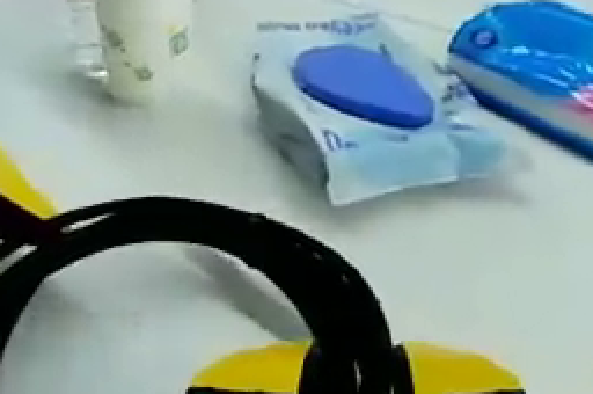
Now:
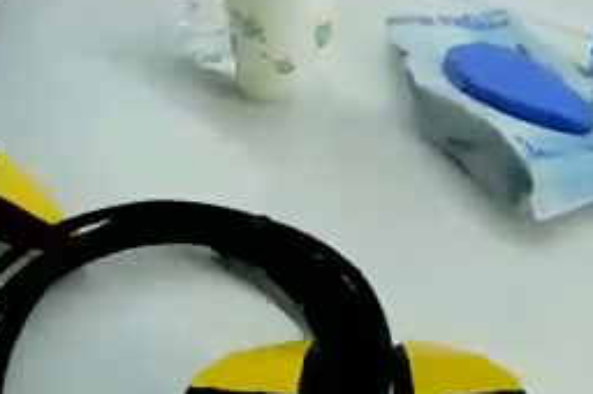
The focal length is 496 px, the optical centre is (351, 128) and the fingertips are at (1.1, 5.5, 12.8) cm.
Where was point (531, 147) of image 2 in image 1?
[339, 139]
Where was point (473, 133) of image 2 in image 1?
[294, 128]
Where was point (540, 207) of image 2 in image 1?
[338, 193]
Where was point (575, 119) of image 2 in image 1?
[412, 114]
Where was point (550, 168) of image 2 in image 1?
[349, 157]
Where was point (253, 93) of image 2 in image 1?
[120, 99]
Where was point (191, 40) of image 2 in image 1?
[76, 51]
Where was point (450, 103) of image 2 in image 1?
[278, 102]
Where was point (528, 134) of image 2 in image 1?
[343, 128]
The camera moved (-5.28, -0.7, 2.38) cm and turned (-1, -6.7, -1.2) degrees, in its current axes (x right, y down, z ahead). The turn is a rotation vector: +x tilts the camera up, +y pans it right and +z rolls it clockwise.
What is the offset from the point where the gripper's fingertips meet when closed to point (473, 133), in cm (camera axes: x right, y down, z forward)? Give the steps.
In image 1: (294, 128)
Lens distortion: small
With the camera's turn undone = (294, 128) rotated by (1, 6.7, 1.2) degrees = (352, 119)
Parallax in x = 352 − 473 = -121 px
Pixels from centre = 352 − 351 = 1 px
Depth = (focal length × move right − pixels from centre × move ahead) ÷ parallax = (496 × (-5.28) − 1 × 2.38) ÷ (-121) = (-2618.88 − 2.38) ÷ (-121) = -2621.26 ÷ (-121) = 21.7 cm
Right of the camera = (x − centre x) × depth ÷ focal length = (473 − 351) × 21.7 ÷ 496 = 5.3 cm
Down from the camera = (y − centre y) × depth ÷ focal length = (133 − 128) × 21.7 ÷ 496 = 0.2 cm
Offset = (right, down, depth) − fingertips = (5.3, 0.2, 21.7) − (1.1, 5.5, 12.8) = (4.2, -5.3, 8.9) cm
If I closed now, would that point be between the fingertips? no
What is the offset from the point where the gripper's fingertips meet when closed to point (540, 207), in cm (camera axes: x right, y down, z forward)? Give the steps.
In image 1: (338, 193)
Lens distortion: too large to triangulate
Depth ≈ 17.4 cm
Right of the camera ≈ 7.1 cm
Down from the camera ≈ 3.0 cm
Offset = (right, down, depth) − fingertips = (7.1, 3.0, 17.4) − (1.1, 5.5, 12.8) = (6.0, -2.5, 4.6) cm
If I closed now, would that point be between the fingertips? no
